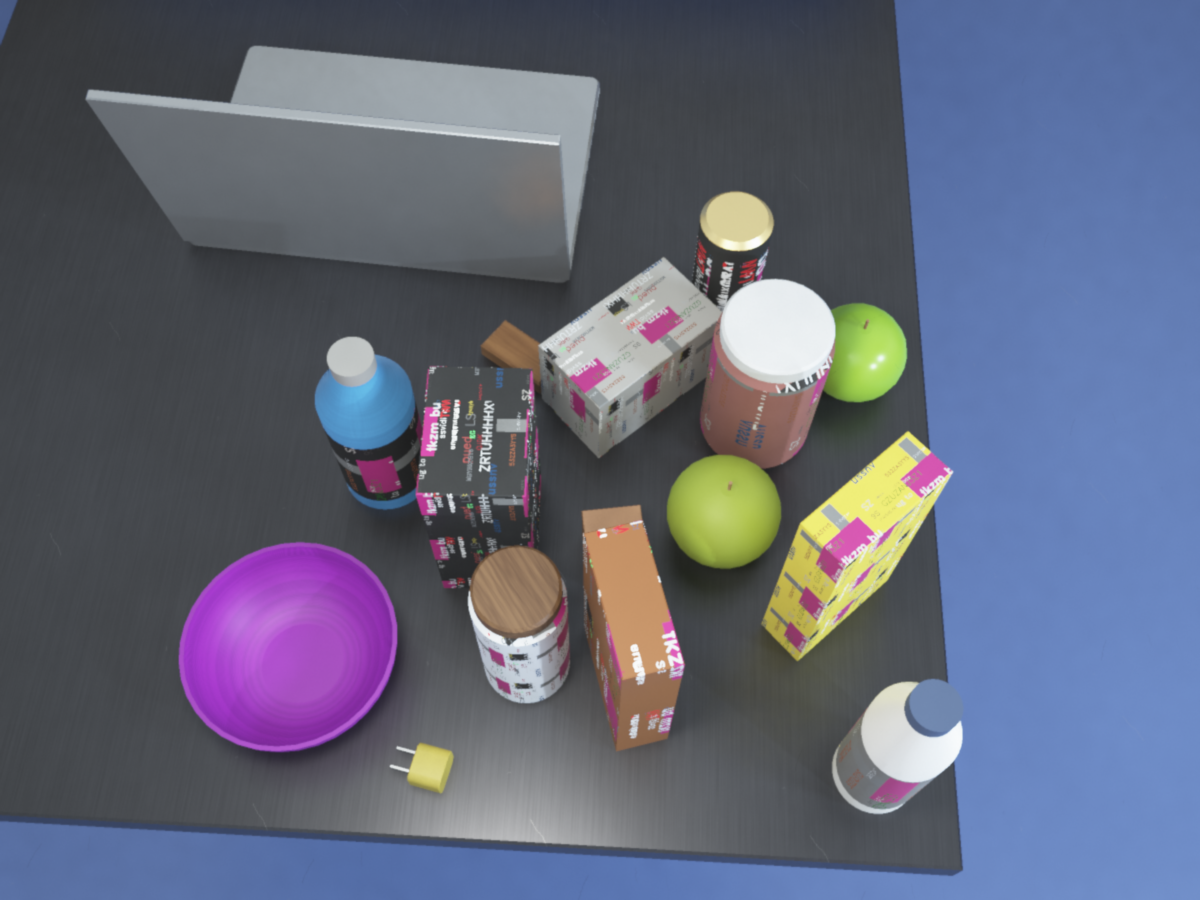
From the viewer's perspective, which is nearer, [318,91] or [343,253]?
[343,253]

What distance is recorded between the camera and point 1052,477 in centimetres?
171.1

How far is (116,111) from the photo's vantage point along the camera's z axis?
83.5cm

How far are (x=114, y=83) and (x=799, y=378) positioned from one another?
2.316ft

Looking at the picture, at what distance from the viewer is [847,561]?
0.700m

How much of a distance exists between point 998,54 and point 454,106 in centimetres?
134.0

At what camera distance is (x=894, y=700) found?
710mm

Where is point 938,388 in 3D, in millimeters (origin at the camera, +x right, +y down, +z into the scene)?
(496, -90, 1776)

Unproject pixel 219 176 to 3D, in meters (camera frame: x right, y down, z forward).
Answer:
(-0.284, -0.204, 0.904)

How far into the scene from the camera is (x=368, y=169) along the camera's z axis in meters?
0.869

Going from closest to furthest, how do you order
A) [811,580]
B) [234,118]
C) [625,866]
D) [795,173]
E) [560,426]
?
[811,580] < [234,118] < [560,426] < [795,173] < [625,866]

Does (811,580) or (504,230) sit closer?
(811,580)

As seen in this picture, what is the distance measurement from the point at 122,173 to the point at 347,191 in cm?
28.0

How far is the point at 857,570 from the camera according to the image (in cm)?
74.5

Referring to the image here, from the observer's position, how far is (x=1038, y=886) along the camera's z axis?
4.792ft

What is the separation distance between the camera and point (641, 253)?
1.022m

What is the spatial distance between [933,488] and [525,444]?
9.81 inches

